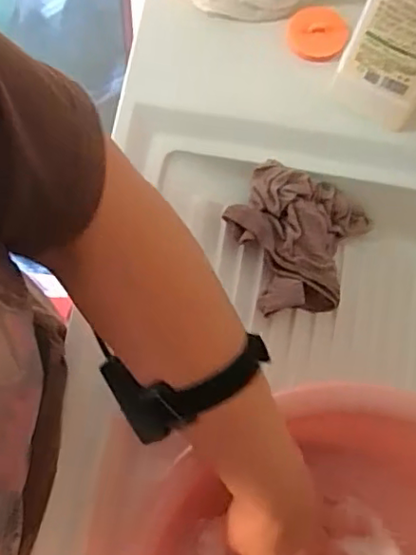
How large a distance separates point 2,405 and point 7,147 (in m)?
0.116

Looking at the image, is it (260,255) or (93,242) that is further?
(260,255)

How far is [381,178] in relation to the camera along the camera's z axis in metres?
0.572

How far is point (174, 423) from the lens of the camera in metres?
0.373

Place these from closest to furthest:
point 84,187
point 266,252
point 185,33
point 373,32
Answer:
1. point 84,187
2. point 373,32
3. point 266,252
4. point 185,33

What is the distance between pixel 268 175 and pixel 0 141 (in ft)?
1.080

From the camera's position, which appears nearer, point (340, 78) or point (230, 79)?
point (340, 78)

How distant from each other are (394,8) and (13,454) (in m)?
0.414

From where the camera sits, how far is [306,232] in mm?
557

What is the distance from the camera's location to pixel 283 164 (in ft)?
1.877

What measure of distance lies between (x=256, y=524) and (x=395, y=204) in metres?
0.339

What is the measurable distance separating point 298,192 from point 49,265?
28.2cm

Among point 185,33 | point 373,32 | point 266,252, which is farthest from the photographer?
point 185,33

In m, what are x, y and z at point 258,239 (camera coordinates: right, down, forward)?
(0.046, -0.034, 0.541)

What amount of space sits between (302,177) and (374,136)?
8.5 cm

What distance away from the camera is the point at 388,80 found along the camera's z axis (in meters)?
0.521

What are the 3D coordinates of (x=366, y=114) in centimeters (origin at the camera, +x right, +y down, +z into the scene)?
(14.7, -15.1, 57.3)

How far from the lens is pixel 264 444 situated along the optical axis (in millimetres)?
394

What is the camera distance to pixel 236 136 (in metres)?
0.566

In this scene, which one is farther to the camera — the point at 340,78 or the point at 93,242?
the point at 340,78

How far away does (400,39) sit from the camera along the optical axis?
1.589ft

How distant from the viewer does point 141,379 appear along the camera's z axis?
36.4 cm

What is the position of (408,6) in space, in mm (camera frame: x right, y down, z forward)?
(146, -197, 457)
